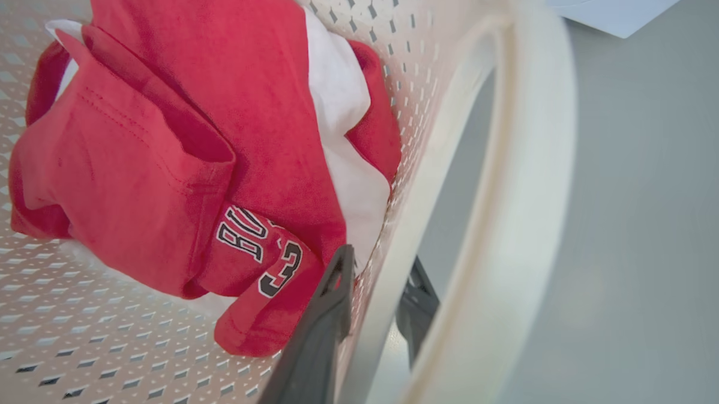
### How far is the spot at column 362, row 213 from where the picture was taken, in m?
Around 0.146 m.

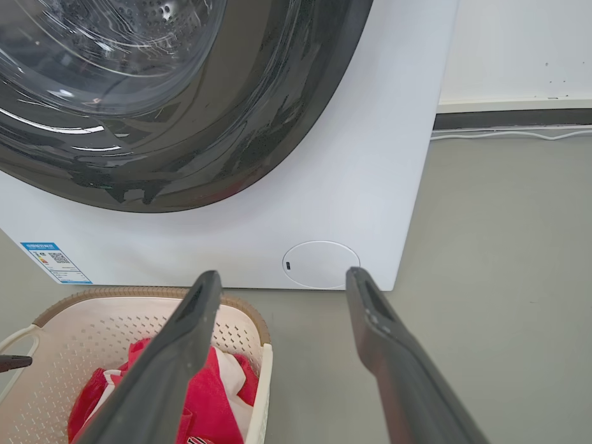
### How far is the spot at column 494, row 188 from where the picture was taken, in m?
Around 0.790 m.

